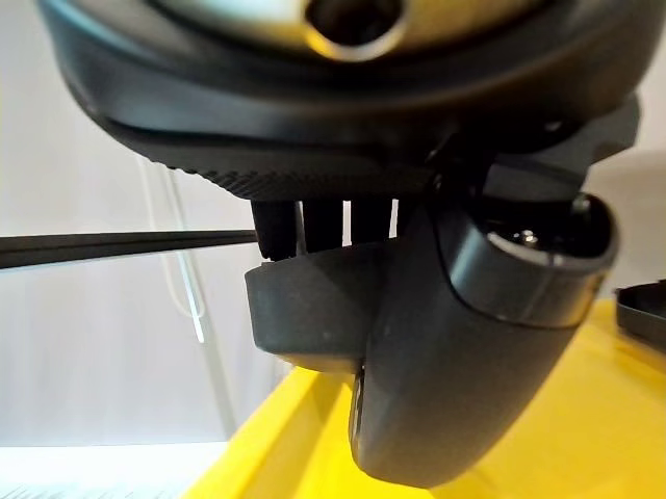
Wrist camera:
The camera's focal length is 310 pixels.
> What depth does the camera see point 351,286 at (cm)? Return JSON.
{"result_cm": 8.2}
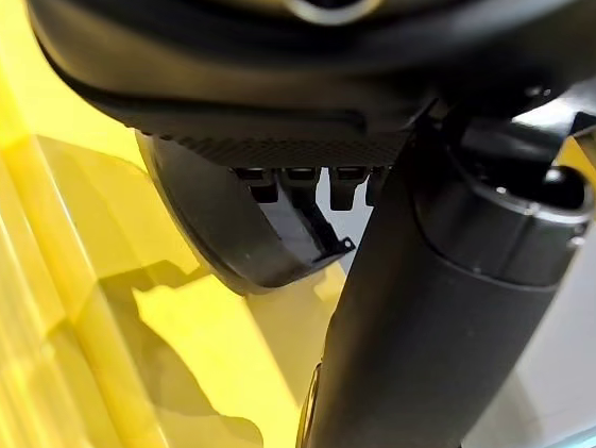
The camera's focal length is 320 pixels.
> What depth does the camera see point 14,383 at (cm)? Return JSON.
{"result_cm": 8.6}
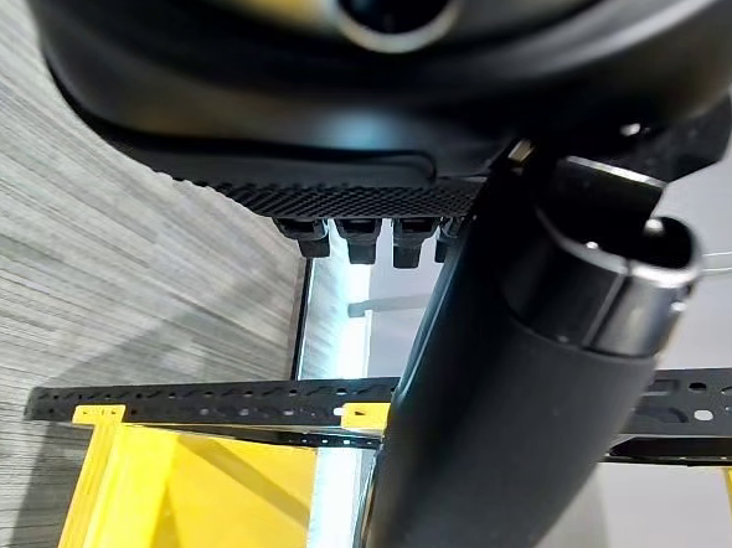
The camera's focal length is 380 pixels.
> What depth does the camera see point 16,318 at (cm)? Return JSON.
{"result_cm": 52.0}
